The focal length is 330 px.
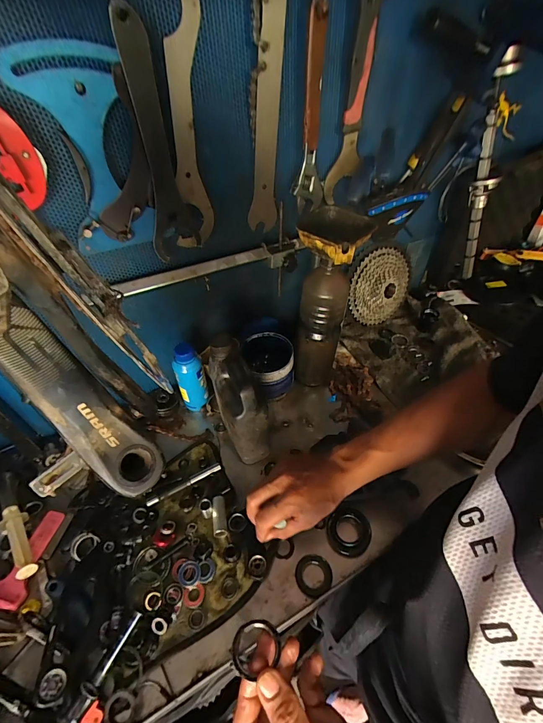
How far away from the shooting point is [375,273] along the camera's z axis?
0.695 metres

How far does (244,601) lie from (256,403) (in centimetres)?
25.5

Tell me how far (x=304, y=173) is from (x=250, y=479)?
19.21 inches

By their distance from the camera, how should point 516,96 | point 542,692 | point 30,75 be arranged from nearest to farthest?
point 542,692, point 30,75, point 516,96

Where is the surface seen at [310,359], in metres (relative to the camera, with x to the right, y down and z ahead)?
(0.074, -0.004, 0.633)

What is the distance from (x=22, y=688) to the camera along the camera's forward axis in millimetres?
374

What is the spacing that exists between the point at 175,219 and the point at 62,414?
0.297 meters

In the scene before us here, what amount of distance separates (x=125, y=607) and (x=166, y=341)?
1.263 ft

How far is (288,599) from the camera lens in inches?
16.92

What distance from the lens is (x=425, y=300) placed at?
2.655ft

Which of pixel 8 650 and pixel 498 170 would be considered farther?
pixel 498 170

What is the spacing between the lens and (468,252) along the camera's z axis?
2.225 feet

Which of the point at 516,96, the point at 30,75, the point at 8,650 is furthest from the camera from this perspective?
the point at 516,96

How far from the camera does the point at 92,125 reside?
0.349m

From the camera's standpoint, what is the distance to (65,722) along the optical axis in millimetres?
338

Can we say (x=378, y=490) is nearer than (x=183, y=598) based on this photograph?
No

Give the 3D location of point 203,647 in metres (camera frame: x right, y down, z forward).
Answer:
(-0.082, 0.347, 0.403)

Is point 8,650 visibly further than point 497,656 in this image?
Yes

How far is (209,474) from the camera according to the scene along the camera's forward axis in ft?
1.768

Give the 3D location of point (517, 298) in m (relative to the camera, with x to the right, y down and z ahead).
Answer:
(0.539, -0.137, 0.728)

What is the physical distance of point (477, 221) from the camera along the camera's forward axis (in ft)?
2.093

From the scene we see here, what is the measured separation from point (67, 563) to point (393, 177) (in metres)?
0.806

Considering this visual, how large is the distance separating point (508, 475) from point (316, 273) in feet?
1.185
